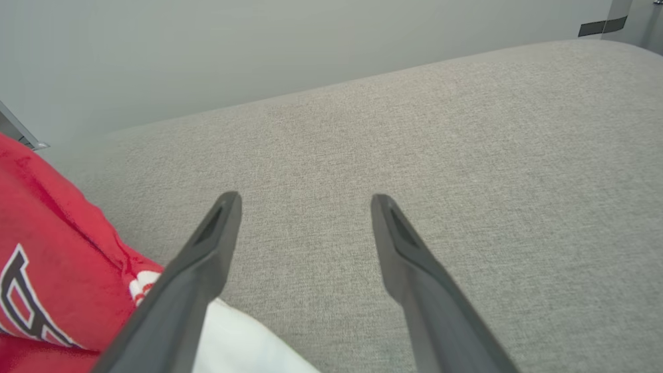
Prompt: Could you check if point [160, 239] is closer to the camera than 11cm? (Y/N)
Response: N

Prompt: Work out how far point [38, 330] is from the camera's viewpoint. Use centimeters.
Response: 15.4cm

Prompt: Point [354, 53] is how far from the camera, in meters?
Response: 0.556m

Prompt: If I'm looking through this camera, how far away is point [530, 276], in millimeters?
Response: 182mm

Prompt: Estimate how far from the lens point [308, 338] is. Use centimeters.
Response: 17.3cm

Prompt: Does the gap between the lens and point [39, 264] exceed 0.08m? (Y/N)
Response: Y

